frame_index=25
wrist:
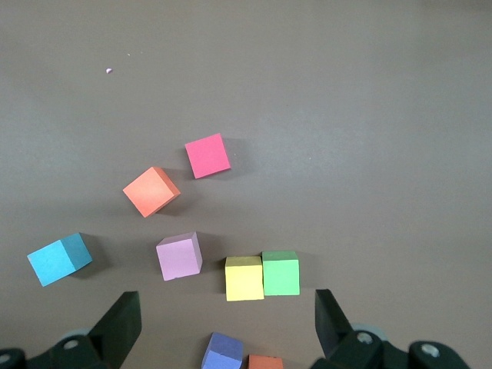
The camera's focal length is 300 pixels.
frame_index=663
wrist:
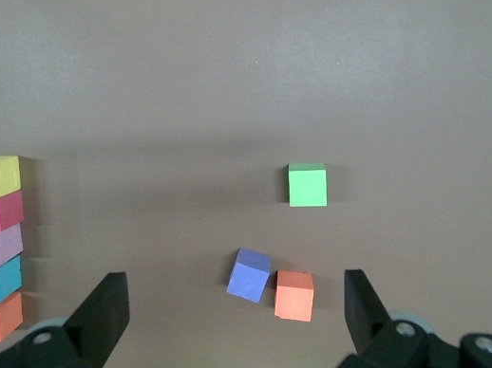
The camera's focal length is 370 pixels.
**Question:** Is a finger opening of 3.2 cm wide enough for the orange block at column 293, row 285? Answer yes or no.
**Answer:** No

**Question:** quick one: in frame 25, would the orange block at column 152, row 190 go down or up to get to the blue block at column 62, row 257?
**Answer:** Down

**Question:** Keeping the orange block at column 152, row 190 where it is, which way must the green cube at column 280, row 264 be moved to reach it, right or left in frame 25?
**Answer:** Left

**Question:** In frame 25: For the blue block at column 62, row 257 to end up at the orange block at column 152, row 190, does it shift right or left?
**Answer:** Right

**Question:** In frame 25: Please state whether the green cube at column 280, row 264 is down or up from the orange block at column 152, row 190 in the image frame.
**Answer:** Down

